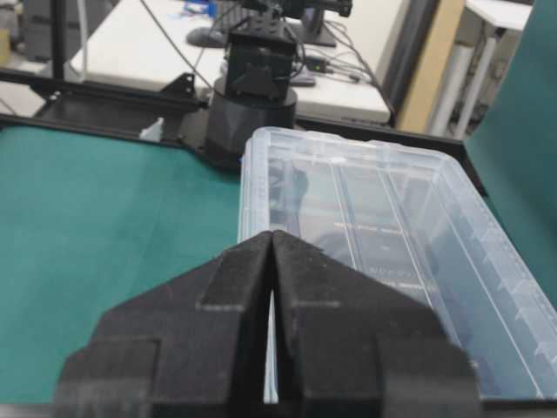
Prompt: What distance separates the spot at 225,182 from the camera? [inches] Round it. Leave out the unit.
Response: 29

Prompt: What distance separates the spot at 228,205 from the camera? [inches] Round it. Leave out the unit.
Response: 27

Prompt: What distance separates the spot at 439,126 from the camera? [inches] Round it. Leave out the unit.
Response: 106

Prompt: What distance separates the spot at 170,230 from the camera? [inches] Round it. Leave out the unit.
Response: 25

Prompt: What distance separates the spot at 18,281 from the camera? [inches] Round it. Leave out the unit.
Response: 21

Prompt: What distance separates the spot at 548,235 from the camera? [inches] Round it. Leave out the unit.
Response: 25

